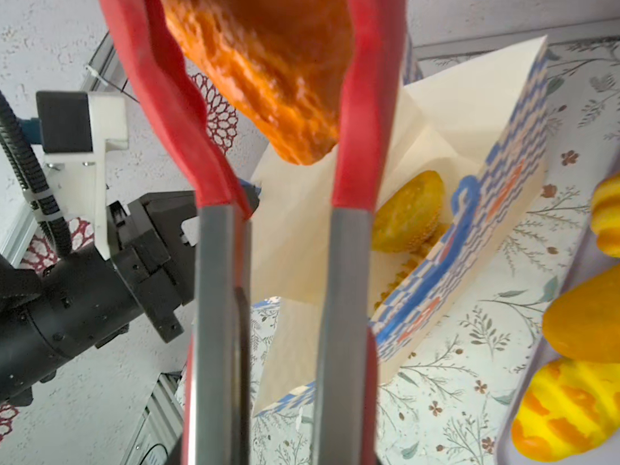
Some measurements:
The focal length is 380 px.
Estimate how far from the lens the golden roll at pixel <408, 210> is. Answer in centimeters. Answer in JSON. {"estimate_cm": 44.7}
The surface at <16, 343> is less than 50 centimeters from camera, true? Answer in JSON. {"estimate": true}
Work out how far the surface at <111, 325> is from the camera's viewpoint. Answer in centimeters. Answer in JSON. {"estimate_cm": 22.6}
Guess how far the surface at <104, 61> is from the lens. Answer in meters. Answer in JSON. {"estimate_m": 0.580}
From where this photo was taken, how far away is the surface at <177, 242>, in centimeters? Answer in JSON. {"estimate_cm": 23.0}
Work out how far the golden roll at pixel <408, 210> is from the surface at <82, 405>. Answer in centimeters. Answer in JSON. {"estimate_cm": 71.8}
